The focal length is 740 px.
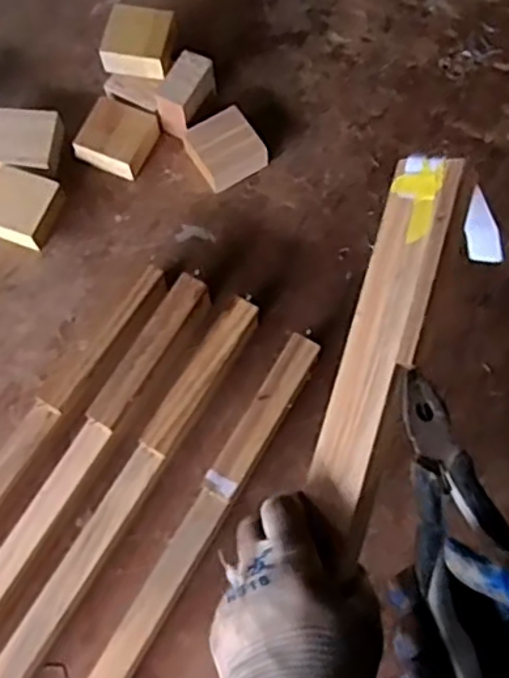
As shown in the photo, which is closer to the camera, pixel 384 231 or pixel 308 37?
pixel 384 231

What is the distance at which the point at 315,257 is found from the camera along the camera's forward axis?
70.4cm

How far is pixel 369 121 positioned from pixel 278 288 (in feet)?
0.679

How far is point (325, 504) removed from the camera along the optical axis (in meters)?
0.481

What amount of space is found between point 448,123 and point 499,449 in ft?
1.087

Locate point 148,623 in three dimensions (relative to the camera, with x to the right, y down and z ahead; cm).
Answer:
(-7.9, 21.2, 57.2)

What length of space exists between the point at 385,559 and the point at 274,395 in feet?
0.522

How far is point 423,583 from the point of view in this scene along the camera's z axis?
43.3 cm

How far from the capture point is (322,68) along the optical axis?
0.766 meters

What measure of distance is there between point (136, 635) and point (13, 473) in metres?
0.159

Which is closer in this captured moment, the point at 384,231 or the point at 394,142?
the point at 384,231

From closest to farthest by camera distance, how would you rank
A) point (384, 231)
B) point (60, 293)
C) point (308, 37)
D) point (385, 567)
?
point (384, 231), point (385, 567), point (60, 293), point (308, 37)

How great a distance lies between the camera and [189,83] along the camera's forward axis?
0.692 metres

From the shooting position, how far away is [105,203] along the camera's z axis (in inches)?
28.28

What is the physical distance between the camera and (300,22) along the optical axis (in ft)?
2.554

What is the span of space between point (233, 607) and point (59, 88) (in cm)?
55.2

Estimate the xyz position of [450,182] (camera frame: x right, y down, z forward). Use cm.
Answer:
(13.2, -10.5, 48.9)

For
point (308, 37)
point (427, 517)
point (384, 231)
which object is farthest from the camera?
point (308, 37)

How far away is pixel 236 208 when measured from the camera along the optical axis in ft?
2.347

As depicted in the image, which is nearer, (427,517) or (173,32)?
(427,517)

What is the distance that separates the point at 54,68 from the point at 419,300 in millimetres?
492

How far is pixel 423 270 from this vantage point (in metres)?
0.486

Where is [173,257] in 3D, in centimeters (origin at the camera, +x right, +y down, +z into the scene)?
(-7.6, -7.7, 69.5)
